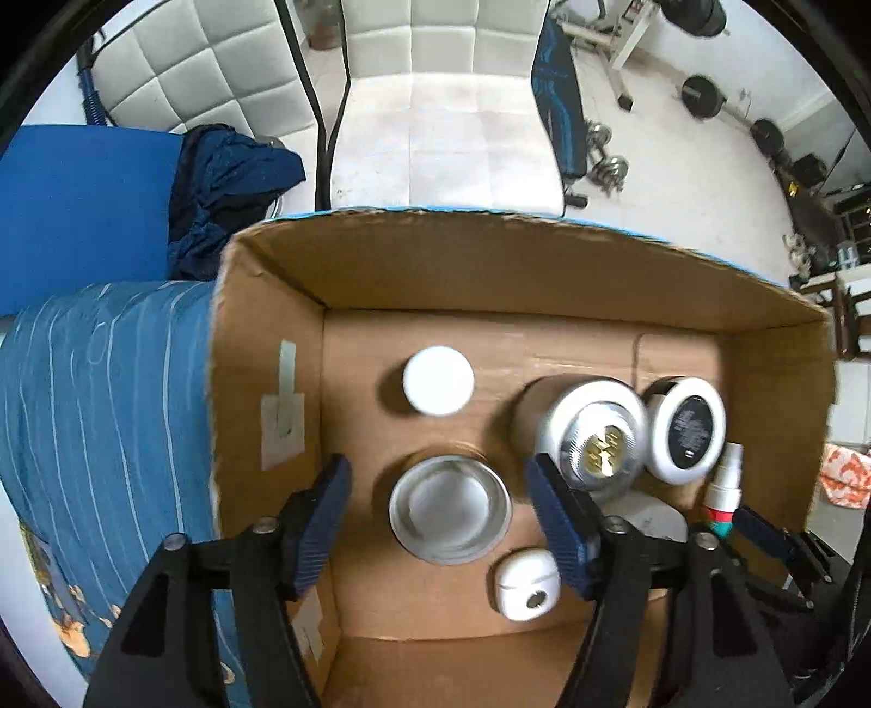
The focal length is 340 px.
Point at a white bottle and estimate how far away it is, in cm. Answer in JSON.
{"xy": [439, 380], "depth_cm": 14.4}
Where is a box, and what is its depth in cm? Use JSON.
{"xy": [534, 262], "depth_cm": 11.3}
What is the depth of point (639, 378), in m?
0.20
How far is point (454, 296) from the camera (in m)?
0.16
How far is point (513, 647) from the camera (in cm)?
17.7
